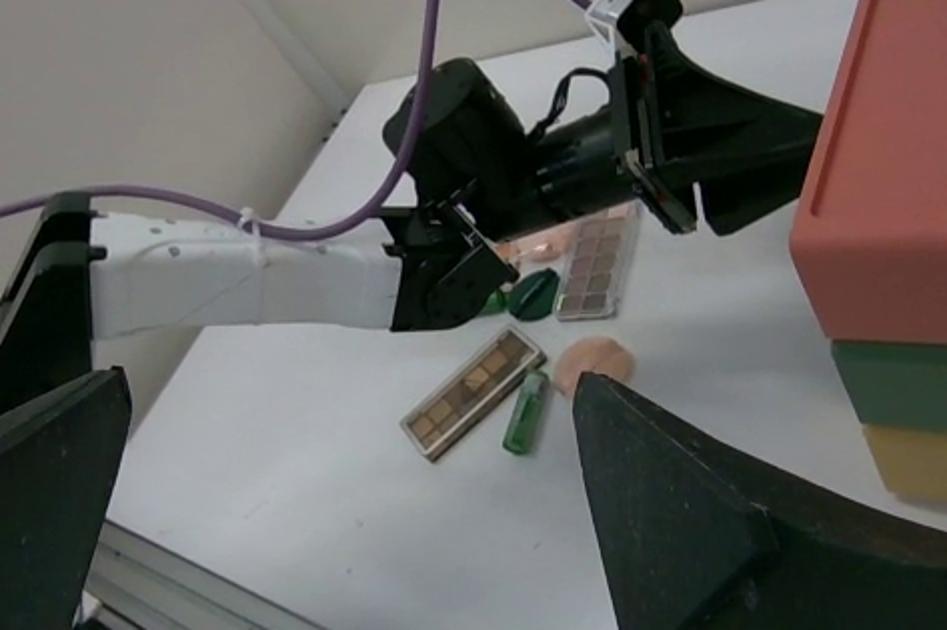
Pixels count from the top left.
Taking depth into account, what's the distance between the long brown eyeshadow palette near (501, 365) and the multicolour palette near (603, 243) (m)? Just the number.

0.140

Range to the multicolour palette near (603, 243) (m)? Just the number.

0.680

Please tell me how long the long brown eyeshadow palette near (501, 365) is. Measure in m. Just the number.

0.127

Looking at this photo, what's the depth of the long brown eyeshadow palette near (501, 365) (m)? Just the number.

0.657

